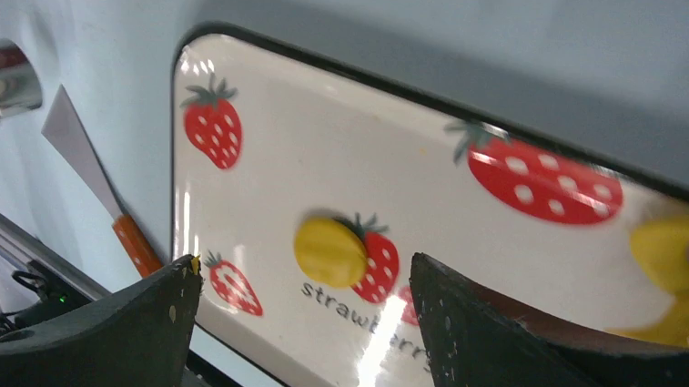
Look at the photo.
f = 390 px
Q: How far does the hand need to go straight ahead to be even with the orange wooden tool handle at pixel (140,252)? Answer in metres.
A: It's 0.130 m.
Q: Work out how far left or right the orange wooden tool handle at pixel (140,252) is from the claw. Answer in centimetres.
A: Roughly 16.0 cm to the left.
